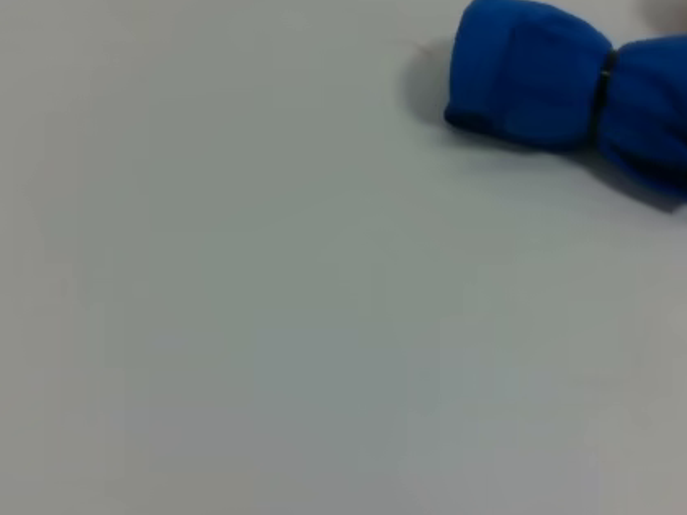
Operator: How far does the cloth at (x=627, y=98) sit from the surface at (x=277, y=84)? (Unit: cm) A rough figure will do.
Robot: Best guess: 19 cm.
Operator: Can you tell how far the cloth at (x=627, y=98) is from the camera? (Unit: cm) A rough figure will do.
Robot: It's 43 cm away.
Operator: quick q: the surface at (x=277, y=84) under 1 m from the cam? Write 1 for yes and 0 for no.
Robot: 1
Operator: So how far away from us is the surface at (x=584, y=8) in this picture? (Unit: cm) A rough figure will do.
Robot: Its depth is about 55 cm.
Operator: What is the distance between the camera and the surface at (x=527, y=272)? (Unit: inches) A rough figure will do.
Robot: Somewhere near 17 in.
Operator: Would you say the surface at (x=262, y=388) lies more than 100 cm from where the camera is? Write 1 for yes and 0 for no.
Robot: 0
